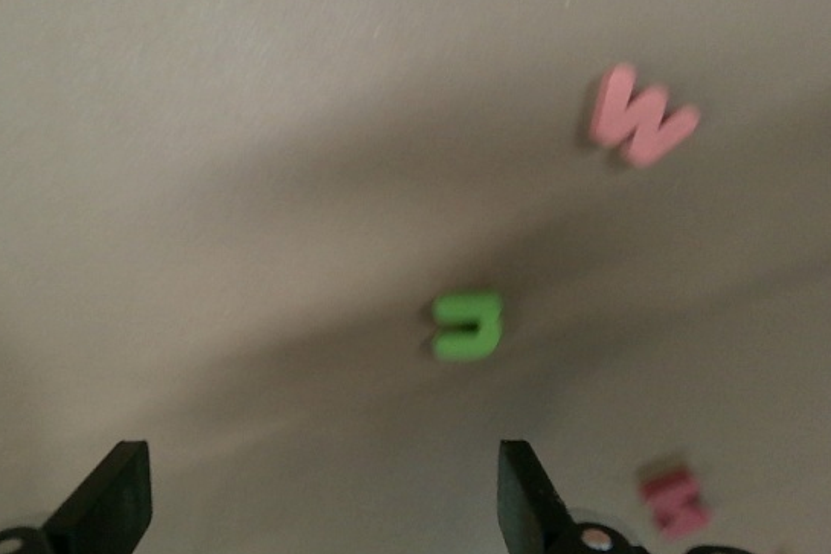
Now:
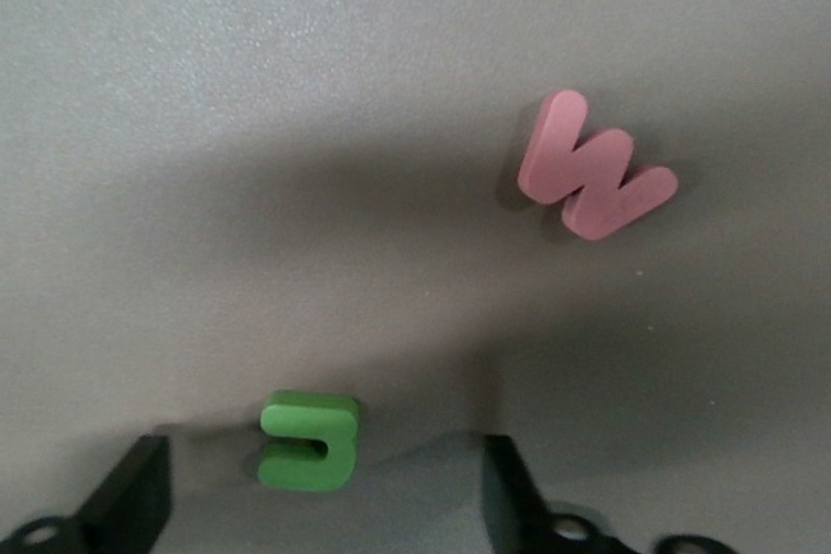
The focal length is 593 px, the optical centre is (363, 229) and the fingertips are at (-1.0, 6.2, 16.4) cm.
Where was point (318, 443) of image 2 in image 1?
[473, 325]
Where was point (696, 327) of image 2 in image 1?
[719, 216]
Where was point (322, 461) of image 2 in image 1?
[477, 337]
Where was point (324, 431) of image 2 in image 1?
[477, 315]
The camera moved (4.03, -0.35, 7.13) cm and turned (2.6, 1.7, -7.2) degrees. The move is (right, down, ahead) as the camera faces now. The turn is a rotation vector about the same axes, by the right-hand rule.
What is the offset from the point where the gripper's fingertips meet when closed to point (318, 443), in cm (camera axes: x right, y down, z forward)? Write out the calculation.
Match in image 1: (473, 325)
Lens distortion: small
With the camera's turn undone = (473, 325) rotated by (-2.6, -1.7, 7.2) degrees = (441, 364)
Disparity in x = 441 − 318 = 123 px
Pixels from centre = 441 − 363 = 78 px
Depth = (focal length × move right − pixels from centre × move ahead) / disparity = (593 × 4.03 − 78 × 7.13) / 123 = (2389.79 − 556.14) / 123 = 1833.65 / 123 = 14.9 cm
Right of the camera = (x − centre x) × depth / focal length = (318 − 363) × 14.9 / 593 = -1.1 cm
Down from the camera = (y − centre y) × depth / focal length = (443 − 229) × 14.9 / 593 = 5.4 cm
From the fingertips = (right, down, depth) − fingertips = (-1.1, 5.4, 14.9) − (-1.0, 6.2, 16.4) = (-0.1, -0.8, -1.5) cm
Between the fingers? yes
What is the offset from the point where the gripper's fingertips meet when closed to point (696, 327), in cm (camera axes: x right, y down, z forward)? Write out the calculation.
Match in image 1: (719, 216)
Lens distortion: small
With the camera's turn undone = (719, 216) rotated by (-2.6, -1.7, 7.2) degrees = (693, 286)
Disparity in y = 286 − 327 = -41 px
Pixels from centre = 286 − 229 = 57 px
Depth = (focal length × move down − pixels from centre × move ahead) / disparity = (593 × (-0.35) − 57 × 7.13) / (-41) = (-207.55 − 406.41) / (-41) = -613.96 / (-41) = 15.0 cm
Right of the camera = (x − centre x) × depth / focal length = (696 − 363) × 15.0 / 593 = 8.4 cm
Down from the camera = (y − centre y) × depth / focal length = (327 − 229) × 15.0 / 593 = 2.5 cm
From the fingertips = (right, down, depth) − fingertips = (8.4, 2.5, 15.0) − (-1.0, 6.2, 16.4) = (9.4, -3.7, -1.4) cm
Between the fingers? no
